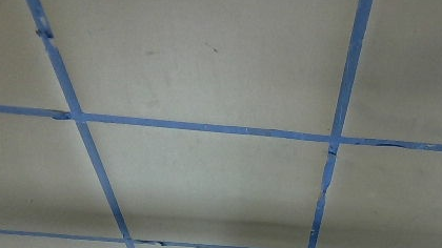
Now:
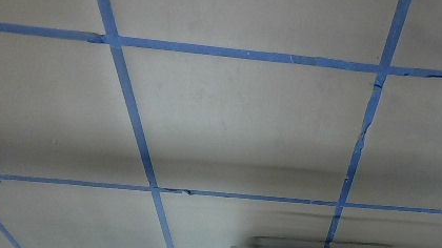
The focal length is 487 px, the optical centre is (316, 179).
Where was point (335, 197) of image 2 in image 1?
[303, 247]
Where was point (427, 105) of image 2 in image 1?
[381, 169]
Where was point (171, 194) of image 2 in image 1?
[144, 245]
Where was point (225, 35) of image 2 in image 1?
[183, 111]
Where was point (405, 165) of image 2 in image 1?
[368, 220]
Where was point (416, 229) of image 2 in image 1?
out of view
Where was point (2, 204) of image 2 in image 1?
out of view
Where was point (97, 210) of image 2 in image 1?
out of view
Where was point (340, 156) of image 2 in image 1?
[304, 212]
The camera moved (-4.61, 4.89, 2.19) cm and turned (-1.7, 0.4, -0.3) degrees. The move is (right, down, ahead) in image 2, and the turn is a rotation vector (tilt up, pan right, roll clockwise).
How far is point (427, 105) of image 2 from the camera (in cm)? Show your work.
Same point in image 1: (381, 169)
Lens distortion: small
Without the rotation = (381, 169) rotated by (1.7, -0.4, 0.3) degrees = (378, 155)
Disparity in y = 155 - 105 = 50 px
Pixels from centre = 155 - 179 = -24 px
Depth = (focal length * move down - pixels from centre * move ahead) / disparity = (487 * 4.89 - (-24) * 2.19) / 50 = (2381.43 - (-52.56)) / 50 = 2433.99 / 50 = 48.7 cm
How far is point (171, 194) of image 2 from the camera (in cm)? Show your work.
Same point in image 1: (144, 245)
Lens distortion: small
Without the rotation = (144, 245) rotated by (1.7, -0.4, 0.3) degrees = (140, 230)
Disparity in y = 230 - 194 = 36 px
Pixels from centre = 230 - 179 = 51 px
Depth = (focal length * move down - pixels from centre * move ahead) / disparity = (487 * 4.89 - 51 * 2.19) / 36 = (2381.43 - 111.69) / 36 = 2269.74 / 36 = 63.0 cm
